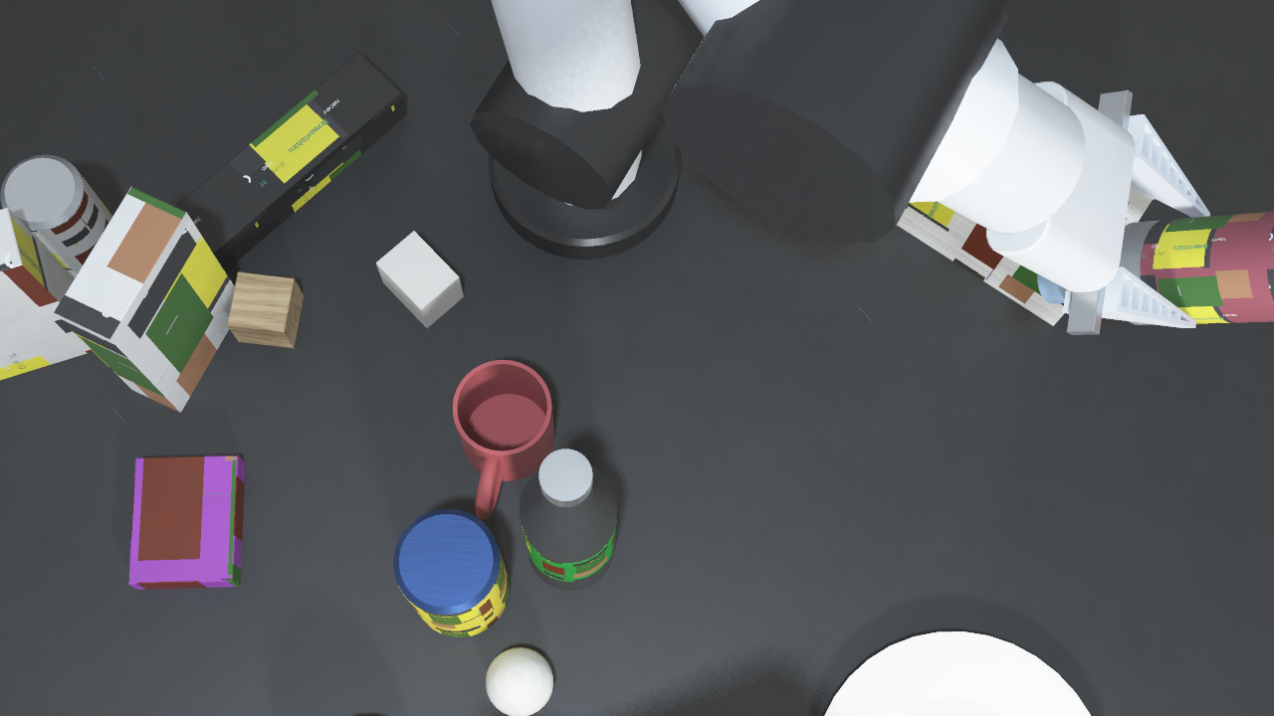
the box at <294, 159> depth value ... 115.5 cm.
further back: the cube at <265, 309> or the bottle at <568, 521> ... The cube.
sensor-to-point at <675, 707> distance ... 109.0 cm.
